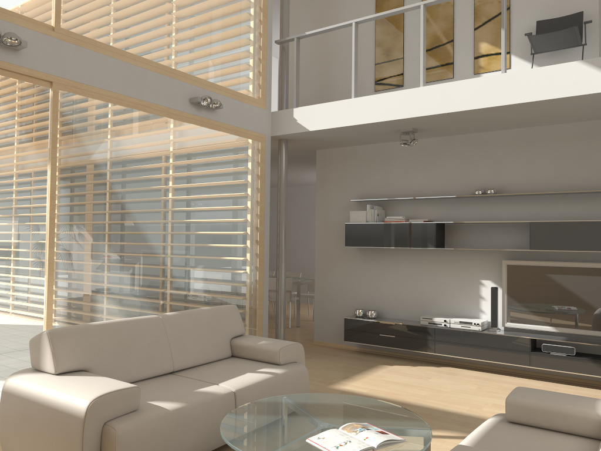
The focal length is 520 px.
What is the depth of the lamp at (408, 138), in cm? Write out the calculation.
Edges: (399, 140), (418, 140)
True span: about 20.5 cm
Apparent span = 418 - 399 = 19 px
Distance from the camera = focal length * true span / apparent span = 520 * 20.5 / 19 = 561.1 cm
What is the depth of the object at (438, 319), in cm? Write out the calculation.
Edges: (420, 319), (450, 321)
True span: about 35.5 cm
Apparent span = sqrt((450 - 420)^2 + (321 - 319)^2) = 30 px
Distance from the camera = focal length * true span / apparent span = 520 * 35.5 / 30 = 615.3 cm
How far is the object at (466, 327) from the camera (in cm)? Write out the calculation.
Edges: (450, 326), (487, 327)
True span: about 42.6 cm
Apparent span = sqrt((487 - 450)^2 + (327 - 326)^2) = 37 px
Distance from the camera = focal length * true span / apparent span = 520 * 42.6 / 37 = 598.7 cm
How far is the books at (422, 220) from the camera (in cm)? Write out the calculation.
Edges: (409, 220), (433, 220)
True span: about 29.5 cm
Apparent span = 433 - 409 = 24 px
Distance from the camera = focal length * true span / apparent span = 520 * 29.5 / 24 = 639.2 cm
